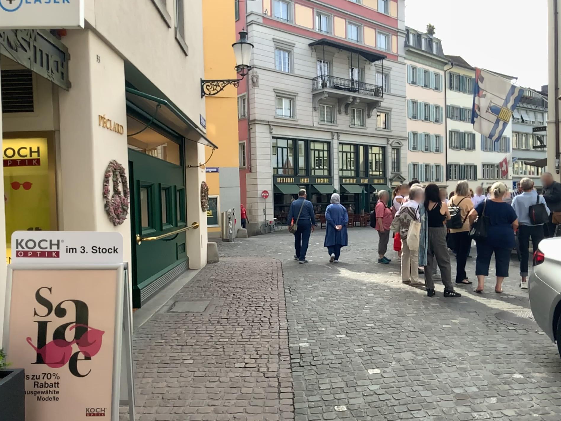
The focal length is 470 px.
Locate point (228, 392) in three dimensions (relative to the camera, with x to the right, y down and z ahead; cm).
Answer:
(-40, 140, 361)

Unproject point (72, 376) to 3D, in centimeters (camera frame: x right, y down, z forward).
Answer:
(-115, 92, 258)

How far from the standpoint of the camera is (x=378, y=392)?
3.50 meters

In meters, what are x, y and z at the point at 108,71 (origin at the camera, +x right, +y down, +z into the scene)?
(-1.68, -1.36, 4.58)

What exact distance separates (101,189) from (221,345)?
1.93 metres

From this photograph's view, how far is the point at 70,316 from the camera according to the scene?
2.63m

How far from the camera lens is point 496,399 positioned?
10.7 feet

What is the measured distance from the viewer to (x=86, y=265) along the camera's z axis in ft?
8.66

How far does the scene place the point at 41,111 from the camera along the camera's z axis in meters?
4.33

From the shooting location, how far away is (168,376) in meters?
3.89

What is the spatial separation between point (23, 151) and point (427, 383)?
157 inches

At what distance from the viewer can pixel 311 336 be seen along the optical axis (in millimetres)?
4957

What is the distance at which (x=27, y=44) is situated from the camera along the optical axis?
3.46 m

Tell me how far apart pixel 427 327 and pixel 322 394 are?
6.18 ft

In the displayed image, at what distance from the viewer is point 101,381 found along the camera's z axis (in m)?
2.58

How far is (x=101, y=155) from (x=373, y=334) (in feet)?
10.7

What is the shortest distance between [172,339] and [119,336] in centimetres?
243

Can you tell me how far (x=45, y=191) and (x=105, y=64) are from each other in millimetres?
1345
